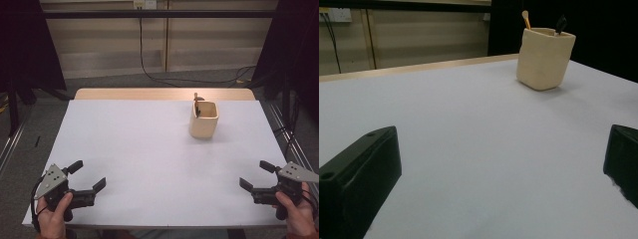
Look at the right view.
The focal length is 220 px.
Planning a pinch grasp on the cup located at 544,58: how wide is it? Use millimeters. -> Around 101 mm, I'd say.
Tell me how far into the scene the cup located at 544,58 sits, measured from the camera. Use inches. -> 16.0 in.
